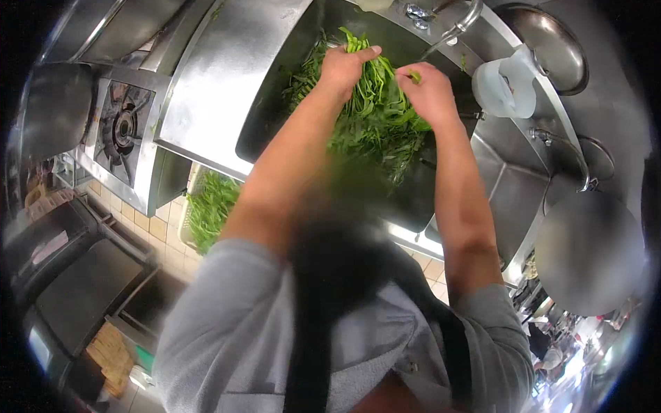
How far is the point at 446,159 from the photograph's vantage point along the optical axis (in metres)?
0.290

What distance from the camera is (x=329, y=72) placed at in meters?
0.287

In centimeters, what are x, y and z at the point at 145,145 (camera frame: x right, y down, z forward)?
(-49.1, -16.2, 39.4)

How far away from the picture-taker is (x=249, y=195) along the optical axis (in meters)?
0.270

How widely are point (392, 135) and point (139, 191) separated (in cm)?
83.2

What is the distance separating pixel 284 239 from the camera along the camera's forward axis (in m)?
0.263

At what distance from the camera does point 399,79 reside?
0.313 metres

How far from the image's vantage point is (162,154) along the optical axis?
0.453m

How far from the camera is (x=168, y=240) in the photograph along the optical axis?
1.325 m

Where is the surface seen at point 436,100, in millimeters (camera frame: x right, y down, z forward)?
(167, -166, 277)

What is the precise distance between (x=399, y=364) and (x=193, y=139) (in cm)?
54.5

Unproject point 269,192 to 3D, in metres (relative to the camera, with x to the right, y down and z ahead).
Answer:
(-0.078, -0.017, 0.266)

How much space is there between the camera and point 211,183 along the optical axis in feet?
2.007

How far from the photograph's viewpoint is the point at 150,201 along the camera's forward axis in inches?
18.94
